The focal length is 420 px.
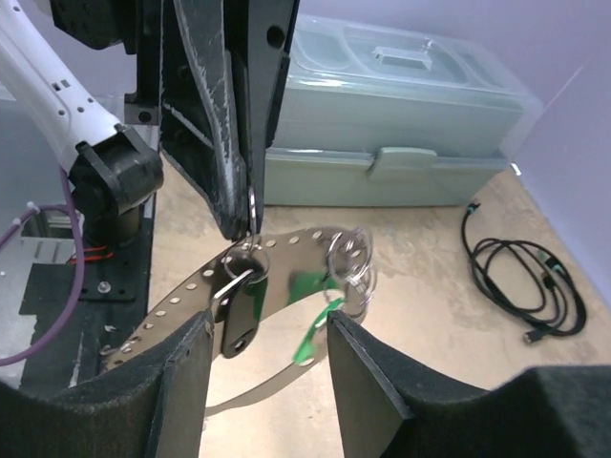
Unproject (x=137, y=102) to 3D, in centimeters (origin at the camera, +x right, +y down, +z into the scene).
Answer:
(-8.3, -6.3, 20.0)

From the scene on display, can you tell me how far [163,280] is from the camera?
493mm

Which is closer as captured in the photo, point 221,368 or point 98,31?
point 98,31

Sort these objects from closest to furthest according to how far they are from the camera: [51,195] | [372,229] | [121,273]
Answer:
[121,273] → [51,195] → [372,229]

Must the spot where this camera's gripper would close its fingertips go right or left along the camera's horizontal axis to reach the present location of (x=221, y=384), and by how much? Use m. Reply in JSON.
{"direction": "left", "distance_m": 0.076}

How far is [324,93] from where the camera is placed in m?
0.495

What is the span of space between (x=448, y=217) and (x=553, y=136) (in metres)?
0.315

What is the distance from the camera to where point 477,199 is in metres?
0.780

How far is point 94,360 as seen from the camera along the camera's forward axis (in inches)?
15.93

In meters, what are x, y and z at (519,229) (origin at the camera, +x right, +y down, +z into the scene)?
(0.381, 0.001, 0.766)

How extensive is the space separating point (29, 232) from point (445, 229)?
60.7cm

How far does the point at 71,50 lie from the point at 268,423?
23.88 inches

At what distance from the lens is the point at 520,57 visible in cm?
76.9

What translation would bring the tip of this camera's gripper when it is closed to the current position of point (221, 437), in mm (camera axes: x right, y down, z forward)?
(-71, 177, 252)

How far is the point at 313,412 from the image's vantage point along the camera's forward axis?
44.1cm

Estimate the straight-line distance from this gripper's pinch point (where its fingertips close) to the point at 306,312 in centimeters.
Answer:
38.1

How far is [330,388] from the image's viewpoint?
46.5 cm

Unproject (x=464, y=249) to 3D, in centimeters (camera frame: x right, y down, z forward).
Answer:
(25.4, 3.3, 68.4)

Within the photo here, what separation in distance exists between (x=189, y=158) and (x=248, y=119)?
46 millimetres

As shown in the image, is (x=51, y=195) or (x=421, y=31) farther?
(x=421, y=31)

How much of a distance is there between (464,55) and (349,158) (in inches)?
10.34

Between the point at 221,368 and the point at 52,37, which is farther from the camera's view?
the point at 52,37

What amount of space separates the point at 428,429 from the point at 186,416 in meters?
0.063

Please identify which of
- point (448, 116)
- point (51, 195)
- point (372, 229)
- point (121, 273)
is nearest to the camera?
point (121, 273)

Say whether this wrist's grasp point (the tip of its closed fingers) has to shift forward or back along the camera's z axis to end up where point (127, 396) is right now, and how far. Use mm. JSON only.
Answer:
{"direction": "back", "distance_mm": 84}

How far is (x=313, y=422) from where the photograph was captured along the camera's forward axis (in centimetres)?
43.5

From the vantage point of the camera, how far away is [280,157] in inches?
20.91
